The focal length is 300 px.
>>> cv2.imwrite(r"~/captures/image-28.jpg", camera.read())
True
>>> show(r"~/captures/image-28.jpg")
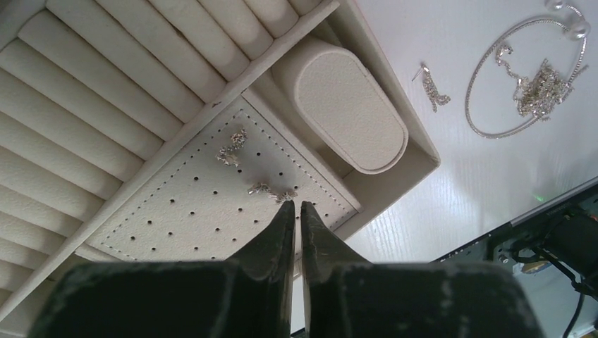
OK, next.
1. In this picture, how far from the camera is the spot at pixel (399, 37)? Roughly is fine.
8 in.
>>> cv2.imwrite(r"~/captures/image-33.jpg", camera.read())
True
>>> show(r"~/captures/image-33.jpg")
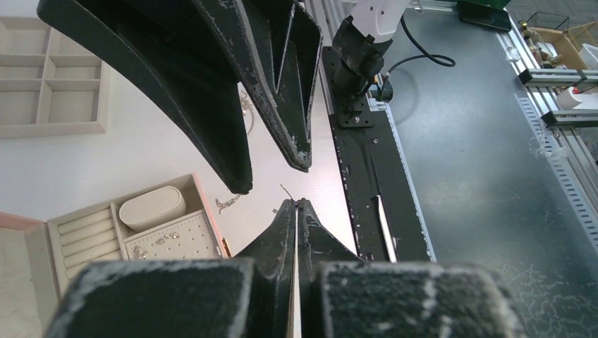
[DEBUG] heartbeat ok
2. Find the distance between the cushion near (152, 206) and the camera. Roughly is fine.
14 in.
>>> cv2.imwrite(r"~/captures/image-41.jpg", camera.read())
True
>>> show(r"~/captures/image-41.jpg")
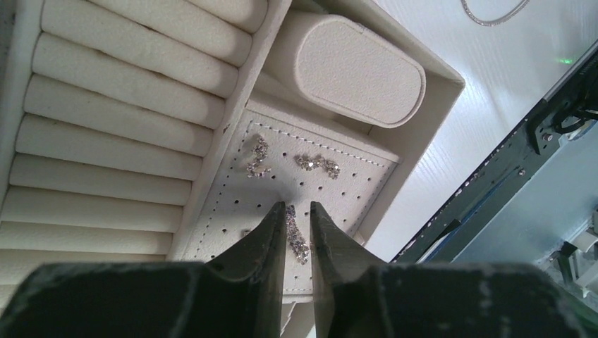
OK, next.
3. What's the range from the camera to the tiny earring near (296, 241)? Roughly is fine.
7 in.
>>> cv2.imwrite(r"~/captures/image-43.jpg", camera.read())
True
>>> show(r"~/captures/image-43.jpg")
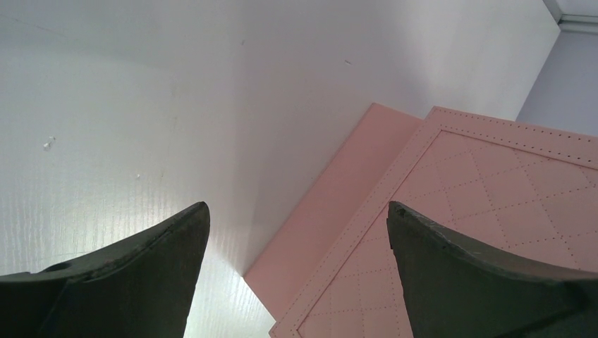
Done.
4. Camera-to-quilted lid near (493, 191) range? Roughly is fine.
7 in.
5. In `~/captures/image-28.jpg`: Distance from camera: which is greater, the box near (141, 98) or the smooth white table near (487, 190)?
The smooth white table.
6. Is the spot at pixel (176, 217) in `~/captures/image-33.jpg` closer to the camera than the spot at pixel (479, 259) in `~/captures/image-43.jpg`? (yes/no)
No.
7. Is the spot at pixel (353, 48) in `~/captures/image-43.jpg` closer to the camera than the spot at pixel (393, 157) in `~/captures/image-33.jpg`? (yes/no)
Yes.
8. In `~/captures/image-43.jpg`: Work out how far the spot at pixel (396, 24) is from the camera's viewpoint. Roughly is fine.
11 in.
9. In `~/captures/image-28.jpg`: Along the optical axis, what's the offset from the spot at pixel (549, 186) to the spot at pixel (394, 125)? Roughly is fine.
-9 in.
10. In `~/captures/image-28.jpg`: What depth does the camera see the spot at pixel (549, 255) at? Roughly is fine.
15 in.
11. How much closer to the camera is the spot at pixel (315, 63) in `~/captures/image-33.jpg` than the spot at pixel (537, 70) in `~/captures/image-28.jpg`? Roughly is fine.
4 in.
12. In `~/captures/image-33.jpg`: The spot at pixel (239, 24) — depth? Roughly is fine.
5 in.
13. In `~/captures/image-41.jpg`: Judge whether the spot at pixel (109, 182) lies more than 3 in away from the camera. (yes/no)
Yes.
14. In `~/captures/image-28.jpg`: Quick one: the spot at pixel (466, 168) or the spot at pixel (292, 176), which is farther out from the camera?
The spot at pixel (466, 168).
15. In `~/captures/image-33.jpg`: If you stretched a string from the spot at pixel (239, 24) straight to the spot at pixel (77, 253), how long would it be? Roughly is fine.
14 in.
